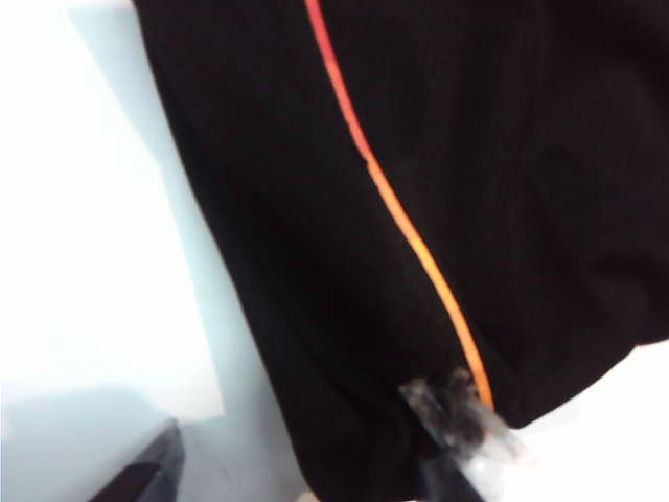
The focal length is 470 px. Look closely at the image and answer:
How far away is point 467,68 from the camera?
0.114 metres

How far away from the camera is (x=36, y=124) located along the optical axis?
0.304 feet

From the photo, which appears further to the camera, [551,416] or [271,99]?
[551,416]

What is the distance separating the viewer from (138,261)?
0.328 feet

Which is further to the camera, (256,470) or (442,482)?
(256,470)

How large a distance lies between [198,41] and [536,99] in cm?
8.4

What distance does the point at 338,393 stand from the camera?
10.9 cm

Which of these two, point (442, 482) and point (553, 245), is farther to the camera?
point (553, 245)

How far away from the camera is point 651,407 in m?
0.155

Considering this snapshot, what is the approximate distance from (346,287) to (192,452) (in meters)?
0.051

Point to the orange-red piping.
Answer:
(404,220)

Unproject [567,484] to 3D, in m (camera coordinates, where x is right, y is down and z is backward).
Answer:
(0.069, 0.072, -0.147)

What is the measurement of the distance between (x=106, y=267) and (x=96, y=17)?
50 mm

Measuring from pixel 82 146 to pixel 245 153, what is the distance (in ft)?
0.105

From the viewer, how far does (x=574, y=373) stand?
126 millimetres

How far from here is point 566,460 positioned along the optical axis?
0.477 ft

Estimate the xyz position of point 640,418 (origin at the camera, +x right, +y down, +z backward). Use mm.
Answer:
(96, 54, -154)

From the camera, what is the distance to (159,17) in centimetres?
9.3
